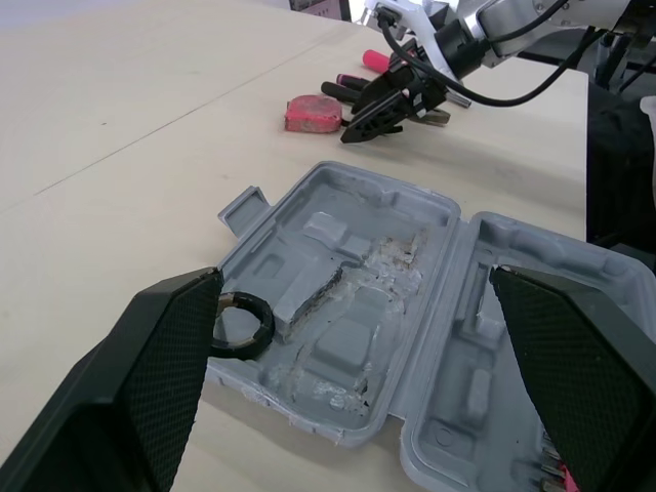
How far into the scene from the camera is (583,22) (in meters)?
0.31

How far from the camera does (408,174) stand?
368 millimetres

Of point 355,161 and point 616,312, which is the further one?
point 355,161

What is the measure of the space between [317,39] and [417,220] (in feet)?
1.59

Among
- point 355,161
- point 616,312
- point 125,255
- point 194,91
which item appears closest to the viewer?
point 616,312

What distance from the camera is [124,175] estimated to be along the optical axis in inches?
13.48

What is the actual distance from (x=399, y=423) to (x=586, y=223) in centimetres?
25.2

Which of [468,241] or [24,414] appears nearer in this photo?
[24,414]

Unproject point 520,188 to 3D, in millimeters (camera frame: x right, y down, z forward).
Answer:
(178, -55, 367)

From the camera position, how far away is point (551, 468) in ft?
0.58

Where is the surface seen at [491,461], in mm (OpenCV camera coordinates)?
(75, 97, 181)

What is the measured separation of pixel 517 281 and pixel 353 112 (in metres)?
0.38

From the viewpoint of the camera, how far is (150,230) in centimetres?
29.5

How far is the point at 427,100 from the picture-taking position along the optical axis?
14.62 inches

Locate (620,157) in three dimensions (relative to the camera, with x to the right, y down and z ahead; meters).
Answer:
(0.581, -0.179, 0.783)

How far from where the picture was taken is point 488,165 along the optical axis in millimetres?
391

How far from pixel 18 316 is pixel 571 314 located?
279 millimetres

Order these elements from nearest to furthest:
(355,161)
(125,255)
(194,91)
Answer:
(125,255) → (355,161) → (194,91)

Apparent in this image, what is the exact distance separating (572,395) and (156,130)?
1.379 feet

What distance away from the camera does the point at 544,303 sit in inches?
3.14

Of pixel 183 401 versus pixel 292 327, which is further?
pixel 292 327

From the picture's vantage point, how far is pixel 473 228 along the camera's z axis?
284 mm

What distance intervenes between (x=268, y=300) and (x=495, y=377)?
0.13 metres
